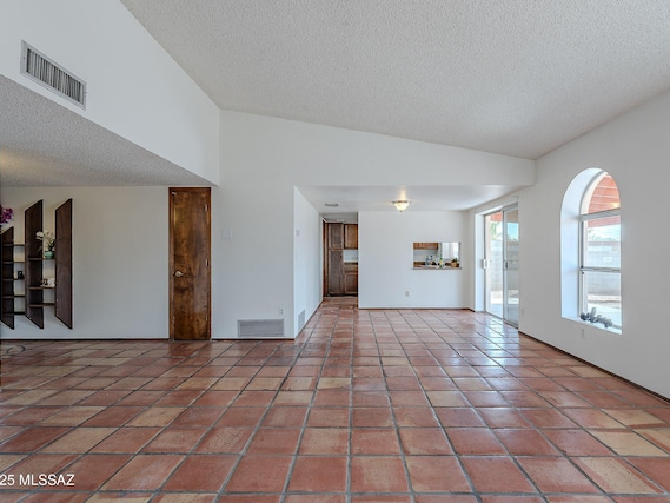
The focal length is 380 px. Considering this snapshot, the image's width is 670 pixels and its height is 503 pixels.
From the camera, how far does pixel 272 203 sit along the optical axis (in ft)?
17.3

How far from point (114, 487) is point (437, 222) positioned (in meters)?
7.28

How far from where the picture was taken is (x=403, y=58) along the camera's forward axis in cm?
316

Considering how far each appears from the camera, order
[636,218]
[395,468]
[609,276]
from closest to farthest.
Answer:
1. [395,468]
2. [636,218]
3. [609,276]

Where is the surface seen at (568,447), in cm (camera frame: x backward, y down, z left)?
(-225, 120, -143)

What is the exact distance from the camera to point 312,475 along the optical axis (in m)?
2.03

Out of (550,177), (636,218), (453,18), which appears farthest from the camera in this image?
(550,177)

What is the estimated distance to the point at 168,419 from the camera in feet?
9.05

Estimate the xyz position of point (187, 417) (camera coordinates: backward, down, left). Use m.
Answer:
(-2.79, 1.22, 1.07)

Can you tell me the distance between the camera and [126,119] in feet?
10.3

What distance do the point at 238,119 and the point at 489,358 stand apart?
447cm

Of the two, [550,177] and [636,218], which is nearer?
[636,218]

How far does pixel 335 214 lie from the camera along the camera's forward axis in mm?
9162

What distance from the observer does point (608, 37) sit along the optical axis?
2413 millimetres

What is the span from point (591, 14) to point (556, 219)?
108 inches

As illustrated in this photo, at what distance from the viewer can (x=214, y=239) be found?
5.36 m

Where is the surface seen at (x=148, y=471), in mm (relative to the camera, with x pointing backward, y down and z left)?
(-2102, 1210, 1019)

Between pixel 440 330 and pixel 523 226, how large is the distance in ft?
6.51

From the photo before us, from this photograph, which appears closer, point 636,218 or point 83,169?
point 636,218

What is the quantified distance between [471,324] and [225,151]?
476 cm

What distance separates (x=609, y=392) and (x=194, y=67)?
5.06m

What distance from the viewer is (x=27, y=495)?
75.8 inches
